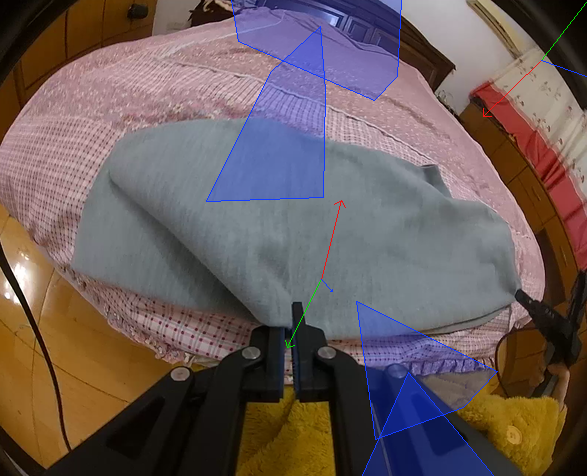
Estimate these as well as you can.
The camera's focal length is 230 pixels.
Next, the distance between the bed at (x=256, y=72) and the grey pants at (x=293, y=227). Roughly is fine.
approx. 274 mm

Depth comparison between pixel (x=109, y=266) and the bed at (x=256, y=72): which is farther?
the bed at (x=256, y=72)

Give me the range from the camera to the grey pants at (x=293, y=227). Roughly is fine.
approx. 152 mm

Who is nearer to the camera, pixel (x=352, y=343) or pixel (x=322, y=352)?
pixel (x=322, y=352)

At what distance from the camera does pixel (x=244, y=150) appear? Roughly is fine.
approx. 159 mm

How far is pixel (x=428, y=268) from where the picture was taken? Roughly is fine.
approx. 189 mm

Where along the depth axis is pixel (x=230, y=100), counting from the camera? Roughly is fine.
approx. 207 mm

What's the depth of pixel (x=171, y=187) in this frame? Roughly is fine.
approx. 124 mm

